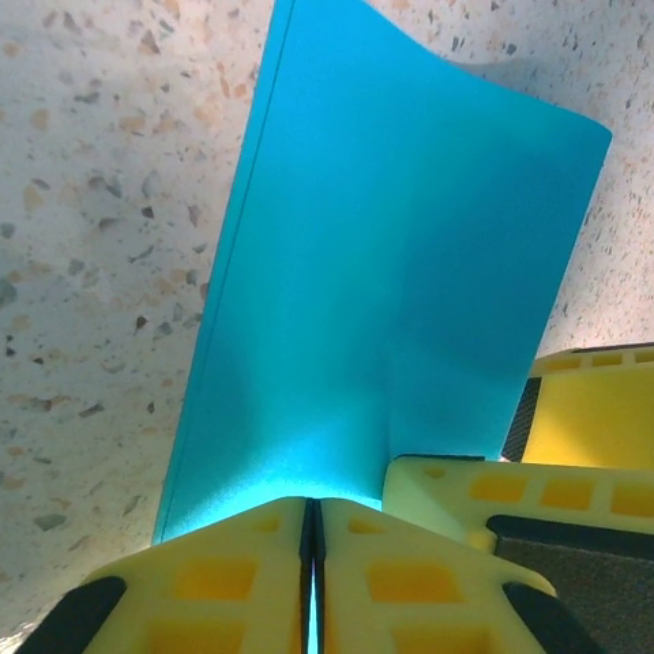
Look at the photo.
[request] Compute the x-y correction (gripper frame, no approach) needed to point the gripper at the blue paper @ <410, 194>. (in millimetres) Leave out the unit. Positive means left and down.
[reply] (-18, -49)
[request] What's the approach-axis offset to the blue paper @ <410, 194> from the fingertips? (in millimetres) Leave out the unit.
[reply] 37
